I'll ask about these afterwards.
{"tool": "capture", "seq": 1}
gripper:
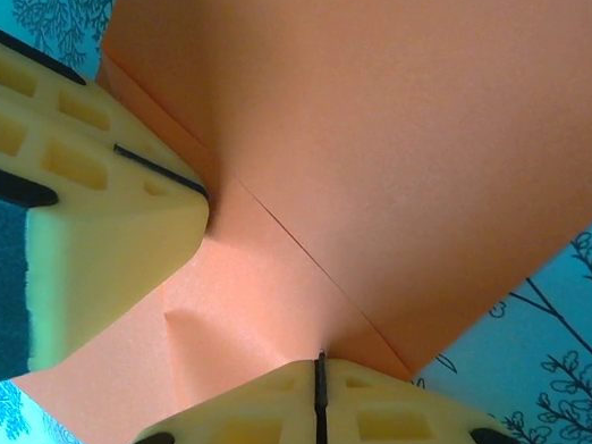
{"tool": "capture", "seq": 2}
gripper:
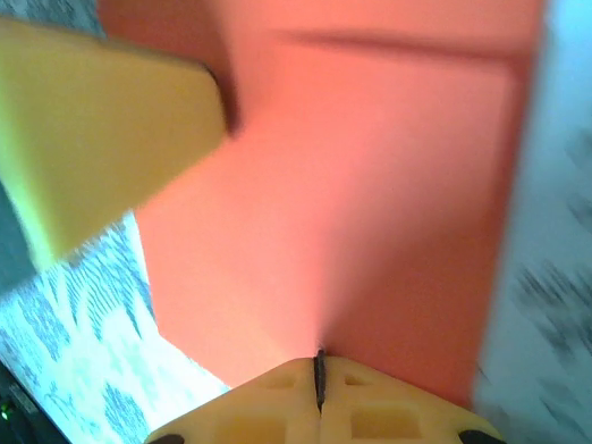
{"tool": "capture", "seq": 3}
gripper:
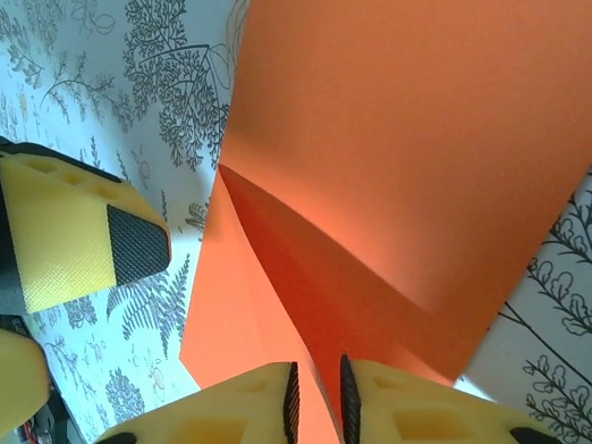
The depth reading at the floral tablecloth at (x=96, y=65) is 20.8 centimeters.
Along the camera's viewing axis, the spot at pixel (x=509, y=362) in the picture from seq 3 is 8.8 centimeters out.
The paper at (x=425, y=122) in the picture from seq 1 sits 6.8 centimeters from the camera.
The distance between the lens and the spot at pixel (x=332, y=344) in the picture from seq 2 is 9.0 centimeters.
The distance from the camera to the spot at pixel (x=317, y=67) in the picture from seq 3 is 11.1 centimeters.
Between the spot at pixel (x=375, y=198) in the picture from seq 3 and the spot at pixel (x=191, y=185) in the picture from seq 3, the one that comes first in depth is the spot at pixel (x=375, y=198) in the picture from seq 3.
